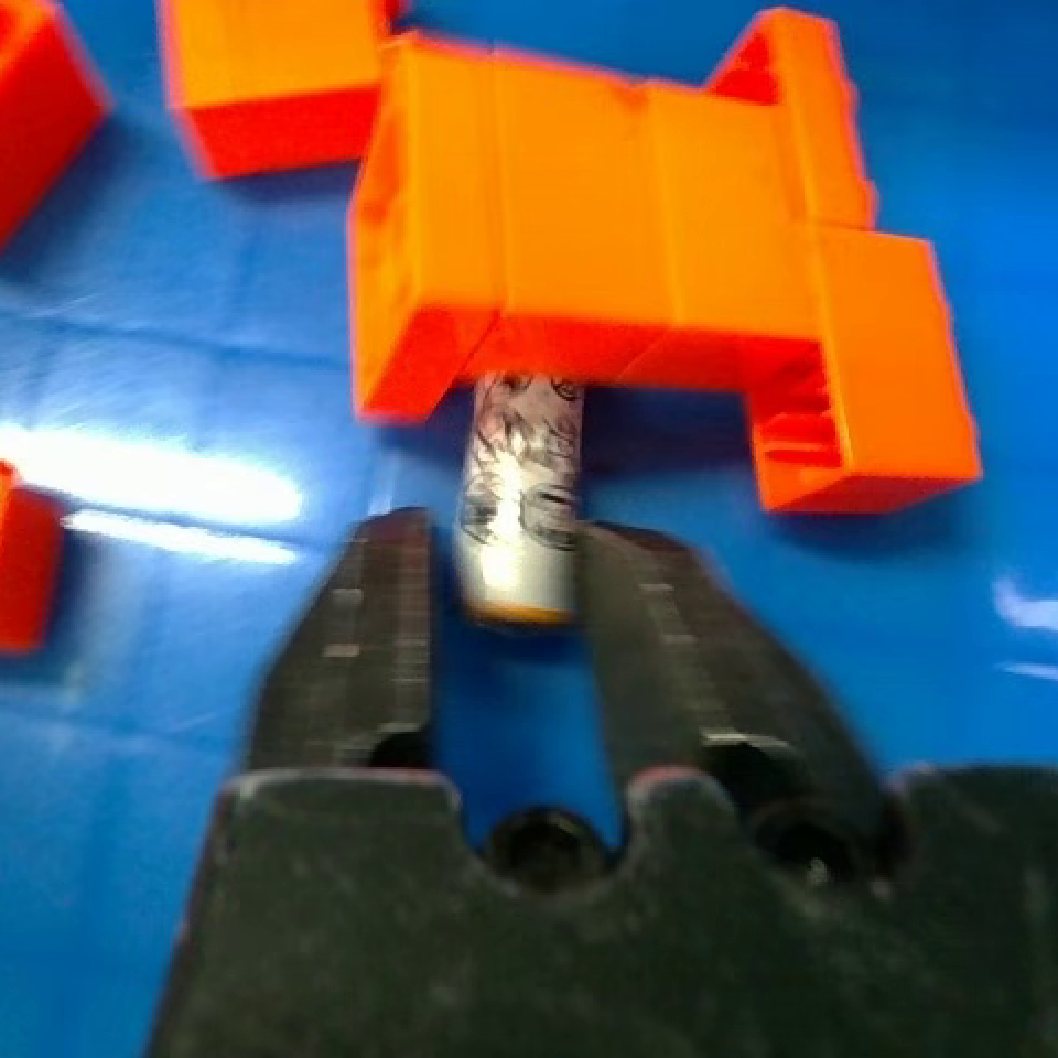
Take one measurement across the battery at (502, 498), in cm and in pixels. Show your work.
Physical span ≈ 1.5 cm
Opposite edges: (461, 496), (575, 502)
Apparent span = √((575 − 461)² + (502 − 496)²) = 114 px
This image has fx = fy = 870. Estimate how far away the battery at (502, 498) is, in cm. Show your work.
Depth = focal length × physical span ÷ apparent span = 870 × 1.5 ÷ 114 = 11.4 cm
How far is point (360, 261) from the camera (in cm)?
10.3
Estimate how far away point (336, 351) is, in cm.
11.2
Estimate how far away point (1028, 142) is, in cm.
12.6
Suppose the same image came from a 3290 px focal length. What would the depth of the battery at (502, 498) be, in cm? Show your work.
Depth = focal length × physical span ÷ apparent span = 3290 × 1.5 ÷ 114 = 43.3 cm
